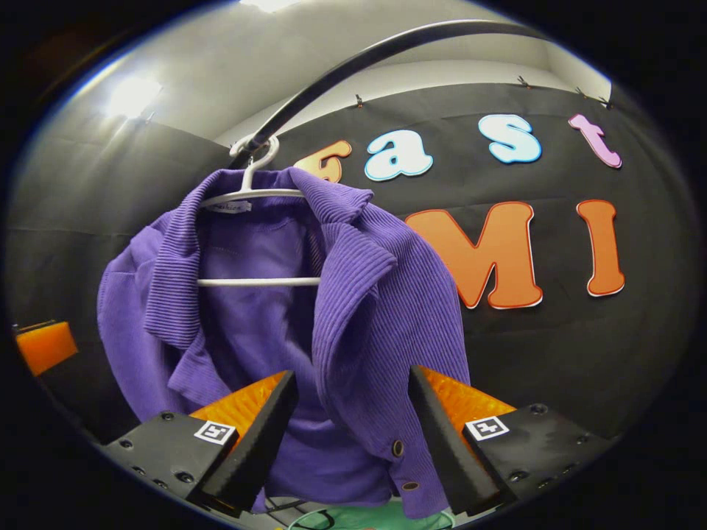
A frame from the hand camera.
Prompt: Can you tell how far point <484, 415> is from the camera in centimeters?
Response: Close to 7.4 cm.

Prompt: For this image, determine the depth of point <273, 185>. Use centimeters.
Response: Approximately 25.0 cm.

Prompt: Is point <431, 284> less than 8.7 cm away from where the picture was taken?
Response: No

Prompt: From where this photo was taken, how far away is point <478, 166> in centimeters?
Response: 62.1 cm, roughly.

